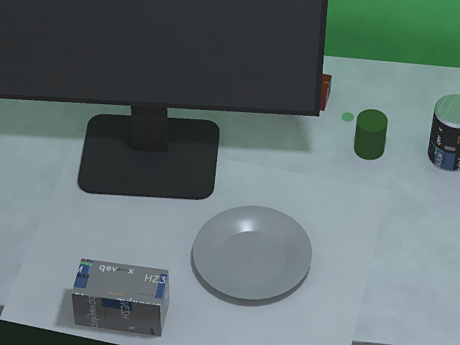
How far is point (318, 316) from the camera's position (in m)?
2.335

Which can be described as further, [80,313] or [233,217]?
[233,217]

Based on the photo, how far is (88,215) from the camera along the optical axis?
2461mm

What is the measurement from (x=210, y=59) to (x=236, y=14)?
103mm

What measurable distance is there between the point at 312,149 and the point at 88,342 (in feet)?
2.579

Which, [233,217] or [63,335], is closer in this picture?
[233,217]

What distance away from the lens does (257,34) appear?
2310mm

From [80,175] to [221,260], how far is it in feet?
0.929

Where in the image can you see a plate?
(252, 252)

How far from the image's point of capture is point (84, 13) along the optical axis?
2302 mm

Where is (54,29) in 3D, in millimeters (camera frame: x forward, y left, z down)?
(2332, 263, -214)

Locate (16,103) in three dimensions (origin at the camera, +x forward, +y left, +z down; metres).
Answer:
(2.622, 0.360, -0.117)

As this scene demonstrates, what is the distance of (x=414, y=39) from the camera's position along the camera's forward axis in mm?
2743

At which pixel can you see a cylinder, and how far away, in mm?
(370, 134), 2498 mm

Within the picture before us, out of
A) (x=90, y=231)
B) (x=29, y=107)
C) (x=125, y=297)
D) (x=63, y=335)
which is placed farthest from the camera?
(x=63, y=335)

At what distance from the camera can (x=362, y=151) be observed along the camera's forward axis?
99.73 inches

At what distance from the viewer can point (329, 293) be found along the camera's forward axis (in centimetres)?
236.3

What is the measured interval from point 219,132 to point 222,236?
221 millimetres

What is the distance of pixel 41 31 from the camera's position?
92.03 inches
